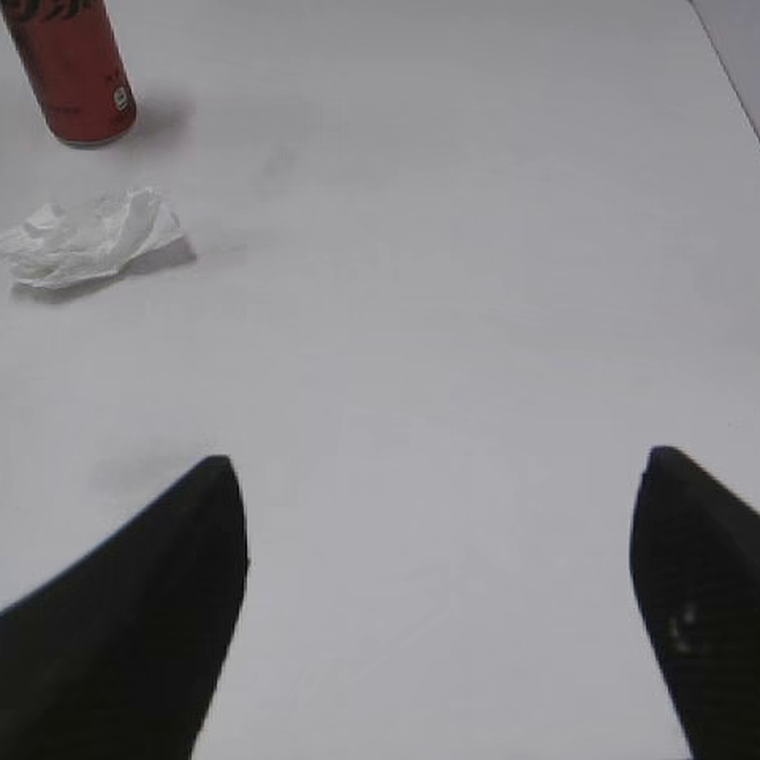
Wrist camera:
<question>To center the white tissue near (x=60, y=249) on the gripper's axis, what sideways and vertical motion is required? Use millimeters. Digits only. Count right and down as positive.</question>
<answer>(-208, 55)</answer>
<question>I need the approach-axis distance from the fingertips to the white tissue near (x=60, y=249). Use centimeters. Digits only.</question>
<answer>32.6</answer>
